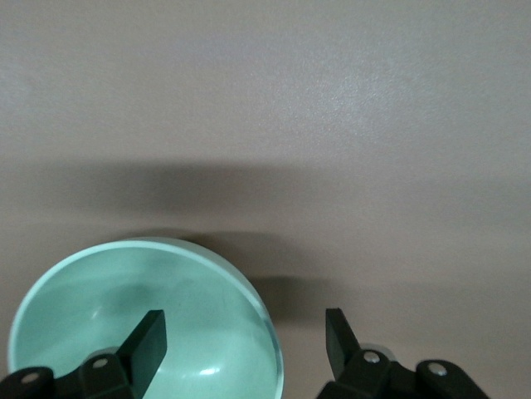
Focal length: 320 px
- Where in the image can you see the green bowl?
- (x=84, y=308)
